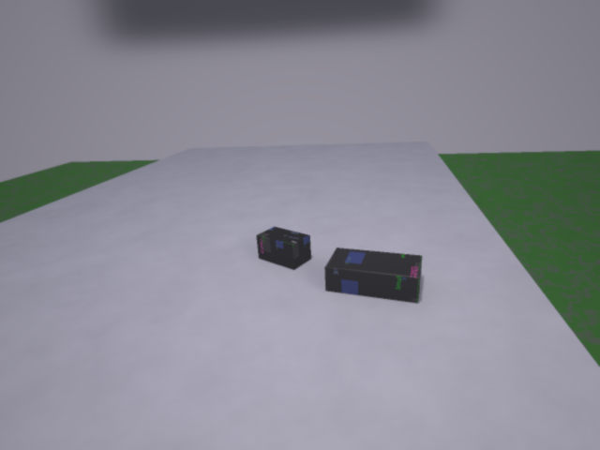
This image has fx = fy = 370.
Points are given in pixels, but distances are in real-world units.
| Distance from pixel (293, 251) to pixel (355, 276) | 9.4cm |
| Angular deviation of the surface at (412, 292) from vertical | 0° |
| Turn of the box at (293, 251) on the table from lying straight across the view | 38° |
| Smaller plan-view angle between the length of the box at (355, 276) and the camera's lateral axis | 20° |
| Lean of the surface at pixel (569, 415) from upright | 90° |
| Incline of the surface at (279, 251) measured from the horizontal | 90° |
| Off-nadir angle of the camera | 69° |
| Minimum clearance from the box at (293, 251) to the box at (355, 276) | 4.4cm |
